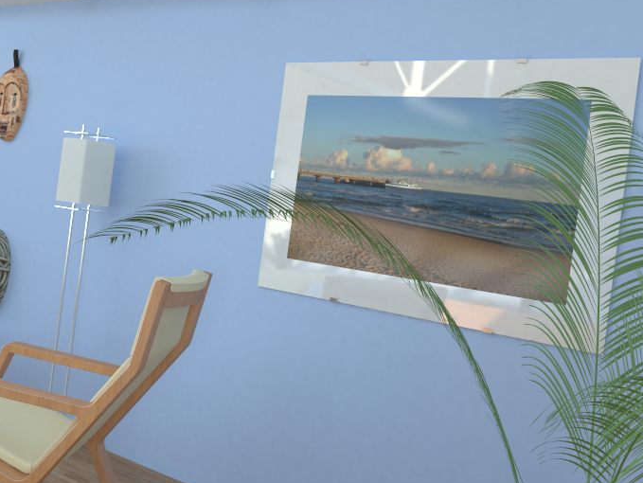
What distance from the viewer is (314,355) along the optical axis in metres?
3.32

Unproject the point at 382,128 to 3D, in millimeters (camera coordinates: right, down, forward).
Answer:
(229, -429, 3184)

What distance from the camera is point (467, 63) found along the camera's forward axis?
2.99m

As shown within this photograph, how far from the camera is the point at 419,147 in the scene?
10.1 ft

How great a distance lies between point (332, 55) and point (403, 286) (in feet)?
3.20

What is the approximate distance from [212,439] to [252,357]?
420mm

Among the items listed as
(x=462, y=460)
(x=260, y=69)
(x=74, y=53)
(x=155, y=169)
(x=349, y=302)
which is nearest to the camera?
(x=462, y=460)

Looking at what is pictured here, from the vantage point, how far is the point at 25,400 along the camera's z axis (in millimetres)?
2558

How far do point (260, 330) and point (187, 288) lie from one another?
839 millimetres

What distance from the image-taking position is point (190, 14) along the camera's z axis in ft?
12.5

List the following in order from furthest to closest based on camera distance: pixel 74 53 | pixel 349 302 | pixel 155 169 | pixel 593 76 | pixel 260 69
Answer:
pixel 74 53, pixel 155 169, pixel 260 69, pixel 349 302, pixel 593 76

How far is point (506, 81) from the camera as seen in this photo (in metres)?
2.90

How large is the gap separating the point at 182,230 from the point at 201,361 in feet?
1.94

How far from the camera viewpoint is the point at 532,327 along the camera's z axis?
9.21ft

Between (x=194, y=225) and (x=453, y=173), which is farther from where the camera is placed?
(x=194, y=225)

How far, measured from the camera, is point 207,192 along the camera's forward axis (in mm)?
3700

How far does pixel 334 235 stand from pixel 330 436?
77 centimetres

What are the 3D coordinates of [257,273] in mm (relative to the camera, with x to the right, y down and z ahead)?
(-270, 132, 3512)

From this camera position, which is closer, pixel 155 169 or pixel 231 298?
pixel 231 298

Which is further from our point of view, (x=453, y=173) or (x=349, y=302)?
(x=349, y=302)

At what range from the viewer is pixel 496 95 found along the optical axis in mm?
2920

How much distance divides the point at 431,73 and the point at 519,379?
1.13 m

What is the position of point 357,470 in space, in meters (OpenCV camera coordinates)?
(0.13, 0.85, 3.18)
